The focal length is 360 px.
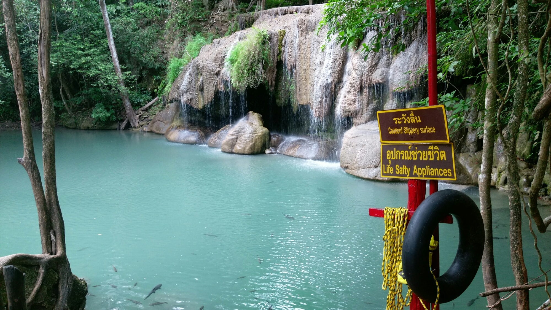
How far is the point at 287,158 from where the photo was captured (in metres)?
10.7

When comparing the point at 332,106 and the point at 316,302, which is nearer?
the point at 316,302

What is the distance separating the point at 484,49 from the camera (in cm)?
486

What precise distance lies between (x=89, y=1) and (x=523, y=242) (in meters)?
19.7

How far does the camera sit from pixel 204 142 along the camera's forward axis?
13797 mm

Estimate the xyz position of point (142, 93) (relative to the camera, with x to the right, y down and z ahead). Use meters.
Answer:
(-6.94, -3.23, 18.95)

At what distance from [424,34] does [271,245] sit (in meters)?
6.58

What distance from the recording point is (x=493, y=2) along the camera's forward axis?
246cm

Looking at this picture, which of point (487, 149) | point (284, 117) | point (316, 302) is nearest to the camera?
point (487, 149)

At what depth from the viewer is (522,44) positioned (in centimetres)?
224

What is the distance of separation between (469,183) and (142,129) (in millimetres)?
14442

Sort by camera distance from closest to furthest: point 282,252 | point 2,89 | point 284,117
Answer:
point 282,252 → point 284,117 → point 2,89

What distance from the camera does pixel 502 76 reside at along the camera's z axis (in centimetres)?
319

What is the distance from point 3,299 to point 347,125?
867 cm

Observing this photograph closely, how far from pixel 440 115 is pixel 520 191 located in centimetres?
60

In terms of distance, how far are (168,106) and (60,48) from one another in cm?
519

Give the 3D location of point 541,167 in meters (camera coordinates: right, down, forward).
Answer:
(1.56, 0.07, 2.13)

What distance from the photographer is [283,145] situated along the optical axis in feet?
38.3

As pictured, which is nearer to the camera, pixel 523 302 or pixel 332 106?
pixel 523 302

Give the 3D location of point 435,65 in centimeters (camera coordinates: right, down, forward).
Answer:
(96, -53, 218)

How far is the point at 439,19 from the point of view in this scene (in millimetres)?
8133

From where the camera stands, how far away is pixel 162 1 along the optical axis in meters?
19.1

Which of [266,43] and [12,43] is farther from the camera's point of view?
[266,43]
